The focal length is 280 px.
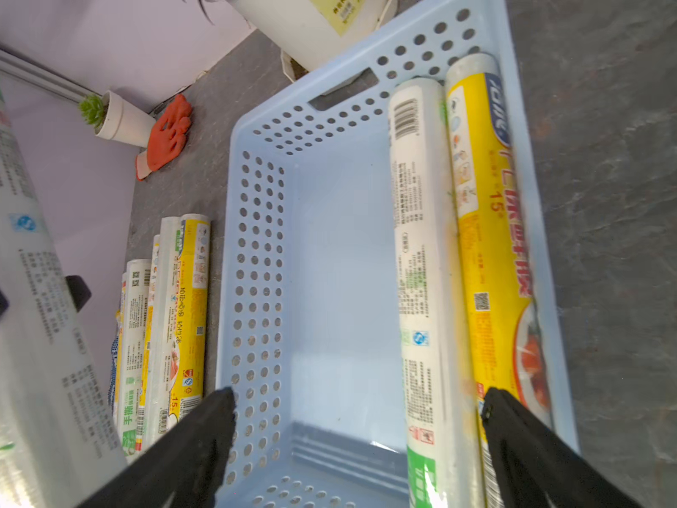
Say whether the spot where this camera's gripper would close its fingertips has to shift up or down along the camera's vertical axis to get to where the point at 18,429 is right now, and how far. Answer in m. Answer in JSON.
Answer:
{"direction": "down", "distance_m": 0.022}

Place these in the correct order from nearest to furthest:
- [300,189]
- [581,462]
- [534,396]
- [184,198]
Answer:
[581,462] → [534,396] → [300,189] → [184,198]

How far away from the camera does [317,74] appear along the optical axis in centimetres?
23.0

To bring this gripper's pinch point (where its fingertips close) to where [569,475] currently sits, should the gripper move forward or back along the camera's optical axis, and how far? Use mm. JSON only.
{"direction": "back", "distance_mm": 38}

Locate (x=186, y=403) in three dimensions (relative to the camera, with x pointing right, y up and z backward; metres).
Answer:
(-0.196, -0.181, -0.388)

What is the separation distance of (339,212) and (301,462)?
233 millimetres

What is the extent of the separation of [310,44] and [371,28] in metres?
0.07

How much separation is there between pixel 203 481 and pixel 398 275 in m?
0.15

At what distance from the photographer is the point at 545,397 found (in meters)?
0.15

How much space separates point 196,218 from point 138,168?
0.35m

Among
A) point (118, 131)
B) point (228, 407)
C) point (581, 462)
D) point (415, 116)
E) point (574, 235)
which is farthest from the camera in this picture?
point (118, 131)

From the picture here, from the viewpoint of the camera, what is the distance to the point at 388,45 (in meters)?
0.20

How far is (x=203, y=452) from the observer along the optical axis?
8.5 centimetres

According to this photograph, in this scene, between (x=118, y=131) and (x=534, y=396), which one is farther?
(x=118, y=131)

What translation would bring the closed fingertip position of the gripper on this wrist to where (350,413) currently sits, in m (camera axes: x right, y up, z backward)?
(0.005, -0.086, -0.165)

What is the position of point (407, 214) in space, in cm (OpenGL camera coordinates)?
(5.0, 2.6, -20.1)

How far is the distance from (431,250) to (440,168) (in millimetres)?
58

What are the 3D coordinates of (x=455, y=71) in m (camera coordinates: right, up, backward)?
(0.086, 0.125, -0.201)

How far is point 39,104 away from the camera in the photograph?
58.3 centimetres

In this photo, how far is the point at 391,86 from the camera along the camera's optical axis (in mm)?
231

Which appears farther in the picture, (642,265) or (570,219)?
(570,219)

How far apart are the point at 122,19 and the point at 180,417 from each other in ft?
1.93

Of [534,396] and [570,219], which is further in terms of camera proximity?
[570,219]

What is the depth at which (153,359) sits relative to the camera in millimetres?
419

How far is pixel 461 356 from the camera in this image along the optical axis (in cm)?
17.9

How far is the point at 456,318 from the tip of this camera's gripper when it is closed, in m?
0.11

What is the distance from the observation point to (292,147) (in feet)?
1.04
